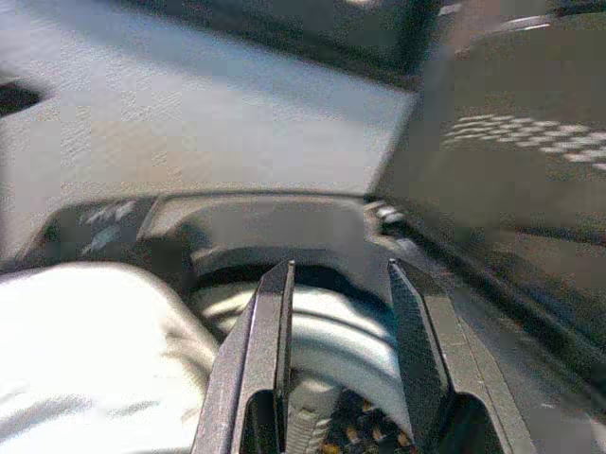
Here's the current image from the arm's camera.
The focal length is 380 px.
estimated depth of the spot at (x=475, y=168) - 39.6 cm
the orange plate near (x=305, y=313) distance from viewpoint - Not in this picture
spatial distance the spot at (x=178, y=32) to the spot at (x=107, y=123) - 14.5 cm
white cloth position in the image - (x=85, y=351)
